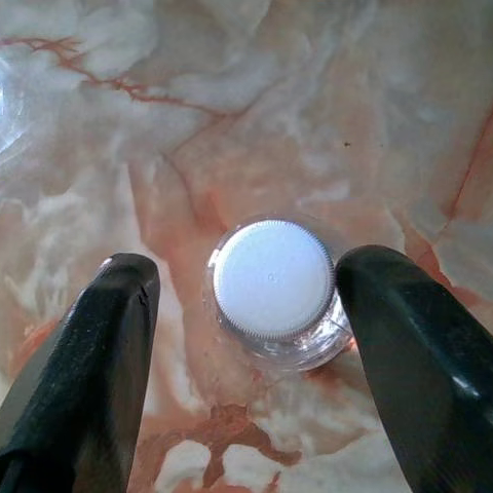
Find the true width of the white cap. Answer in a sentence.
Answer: I'd put it at 2.7 centimetres.
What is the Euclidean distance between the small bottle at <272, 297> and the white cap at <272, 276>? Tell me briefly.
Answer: Estimated: 0.5 centimetres.
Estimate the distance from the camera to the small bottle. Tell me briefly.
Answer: Roughly 9.4 centimetres.
